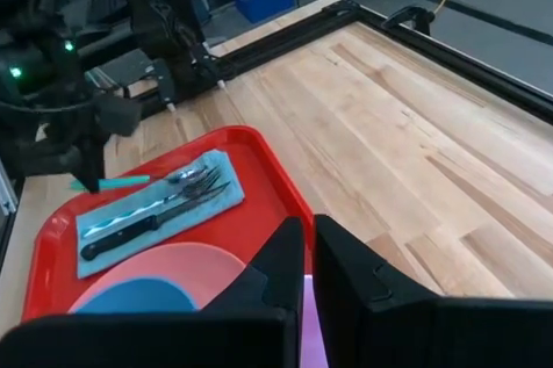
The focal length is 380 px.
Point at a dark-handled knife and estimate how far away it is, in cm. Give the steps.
Position in the image: (110, 242)
Edges: (81, 256), (223, 189)
Size in the image = √((223 - 81)² + (256 - 189)²) = 157 px
Real size ≈ 20.5 cm
Depth = focal length · real size / size in the image = 380 · 20.5 / 157 = 49.6 cm
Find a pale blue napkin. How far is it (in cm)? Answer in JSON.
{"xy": [159, 189], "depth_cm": 54.7}
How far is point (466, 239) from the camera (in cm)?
37.0
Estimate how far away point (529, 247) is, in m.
0.35
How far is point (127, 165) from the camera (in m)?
0.64
